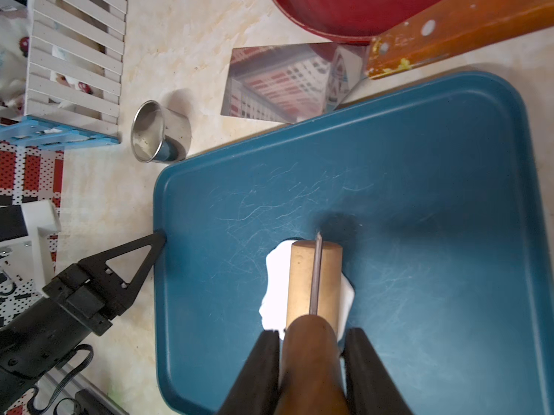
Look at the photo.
Between the blue tray and the dough, the one lying at greater depth is the dough.
Between the cleaver and the roller, the more distant from the lens is the cleaver.
The real-world distance between the dough at x=277, y=280 and the cleaver at x=279, y=83 is approximately 6.4 inches.
Edge to edge, the cleaver spans 2.6 inches.
